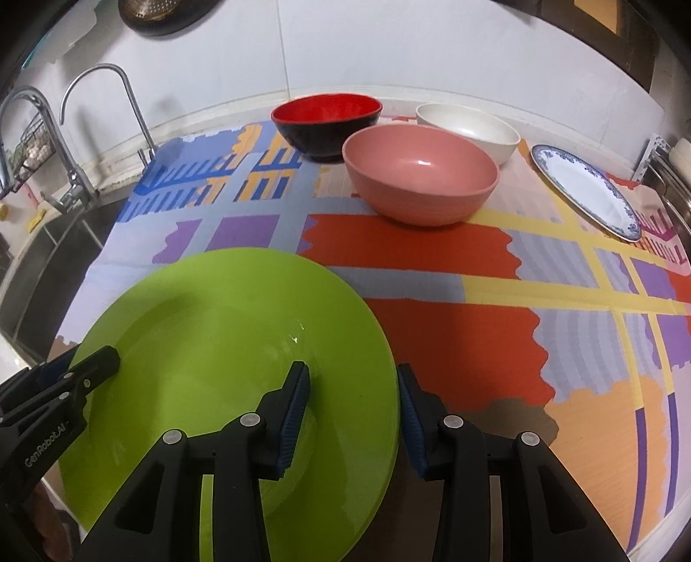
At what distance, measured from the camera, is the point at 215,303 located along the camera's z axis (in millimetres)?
161

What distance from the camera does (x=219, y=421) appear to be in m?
0.12

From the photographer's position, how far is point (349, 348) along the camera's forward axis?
119 millimetres

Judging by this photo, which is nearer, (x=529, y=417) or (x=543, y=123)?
(x=529, y=417)

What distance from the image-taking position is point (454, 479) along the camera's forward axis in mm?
49

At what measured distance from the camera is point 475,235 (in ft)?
0.68

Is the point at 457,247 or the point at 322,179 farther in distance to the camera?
the point at 322,179

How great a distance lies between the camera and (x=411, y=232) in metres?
0.21

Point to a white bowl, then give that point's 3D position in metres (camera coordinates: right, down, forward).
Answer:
[470,128], at (0.166, -0.209, 0.294)

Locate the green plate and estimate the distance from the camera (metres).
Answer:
(225, 329), 0.149 metres

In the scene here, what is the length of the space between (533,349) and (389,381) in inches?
4.65

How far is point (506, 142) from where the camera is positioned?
0.847ft

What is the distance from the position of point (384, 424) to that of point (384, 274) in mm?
115

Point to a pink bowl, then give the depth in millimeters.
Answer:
(421, 180), 234 millimeters

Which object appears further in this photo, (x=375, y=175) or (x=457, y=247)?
(x=375, y=175)

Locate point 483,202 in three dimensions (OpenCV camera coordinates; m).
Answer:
(0.101, -0.060, 0.176)

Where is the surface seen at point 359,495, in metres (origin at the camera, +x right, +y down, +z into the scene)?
(0.004, 0.074, 0.072)

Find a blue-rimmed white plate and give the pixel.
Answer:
(588, 193)

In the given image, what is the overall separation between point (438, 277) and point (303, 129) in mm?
180

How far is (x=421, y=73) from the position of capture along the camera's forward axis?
0.985 feet

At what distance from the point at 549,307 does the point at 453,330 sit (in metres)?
0.09

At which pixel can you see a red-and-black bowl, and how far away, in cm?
[328, 123], 21.6 cm

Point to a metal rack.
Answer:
(671, 180)
